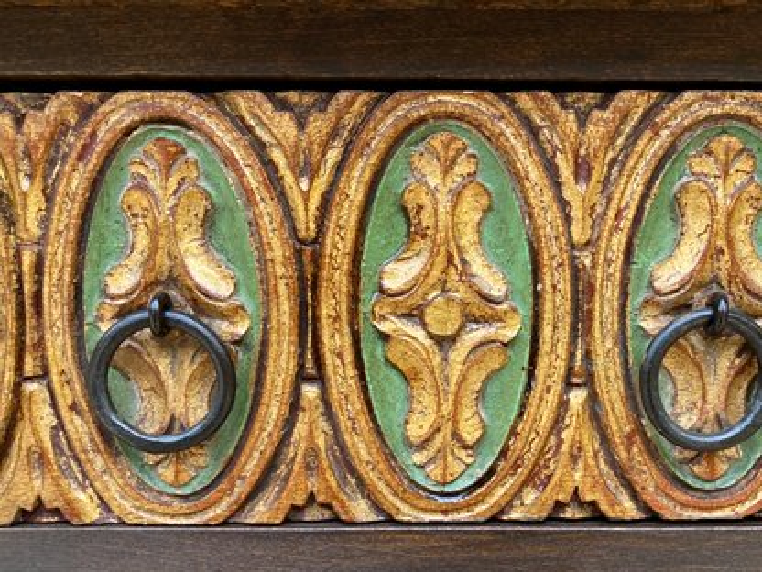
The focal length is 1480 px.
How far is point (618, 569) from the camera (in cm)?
47.8
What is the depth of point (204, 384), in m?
0.469
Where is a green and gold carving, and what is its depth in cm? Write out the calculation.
Pixel: (195, 281)
Endpoints: (158, 127), (184, 490)
Span in the image = sqrt((184 - 158)**2 + (490 - 127)**2) = 364 px
Real span ~ 11.3 cm
Distance from the camera = focal length * real span / span in the image = 1480 * 11.3 / 364 = 45.9 cm
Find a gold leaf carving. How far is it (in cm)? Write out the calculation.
Pixel: (446, 308)
Endpoints: (446, 132), (446, 481)
Span in the image = 481 - 132 = 349 px
Real span ~ 10.9 cm
Distance from the camera = focal length * real span / span in the image = 1480 * 10.9 / 349 = 46.2 cm
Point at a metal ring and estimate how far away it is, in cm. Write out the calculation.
Pixel: (167, 323)
Endpoints: (94, 351), (229, 409)
Span in the image = sqrt((229 - 94)**2 + (409 - 351)**2) = 147 px
Real span ~ 4.5 cm
Distance from the camera = focal length * real span / span in the image = 1480 * 4.5 / 147 = 45.3 cm
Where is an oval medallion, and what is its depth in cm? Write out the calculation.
Pixel: (209, 274)
Endpoints: (154, 94), (187, 519)
Span in the image = sqrt((187 - 154)**2 + (519 - 94)**2) = 426 px
Real span ~ 13.3 cm
Distance from the camera = focal length * real span / span in the image = 1480 * 13.3 / 426 = 46.2 cm
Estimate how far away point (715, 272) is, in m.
0.459
